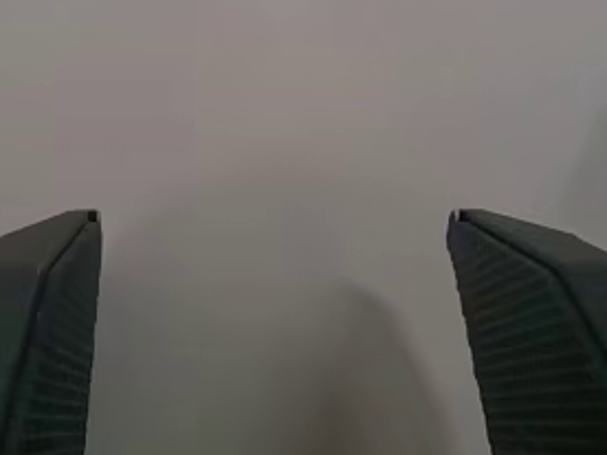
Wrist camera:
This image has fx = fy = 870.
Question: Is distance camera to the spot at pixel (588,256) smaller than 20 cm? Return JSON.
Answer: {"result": true}

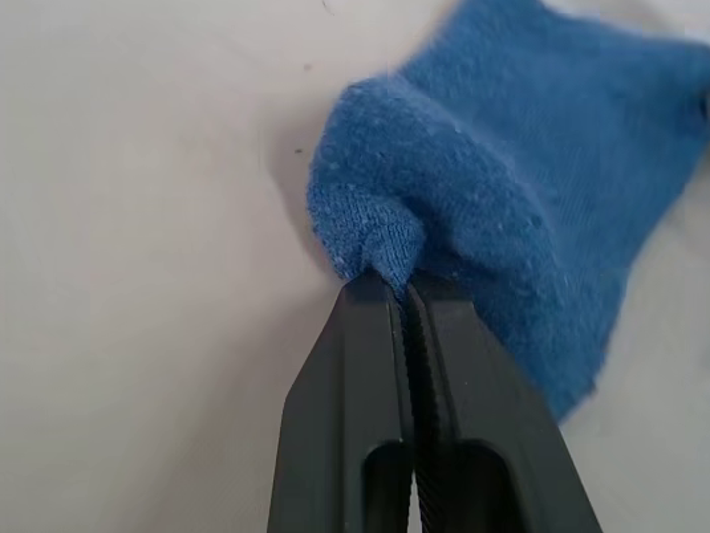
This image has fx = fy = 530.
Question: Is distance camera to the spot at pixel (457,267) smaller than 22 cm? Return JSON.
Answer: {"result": true}

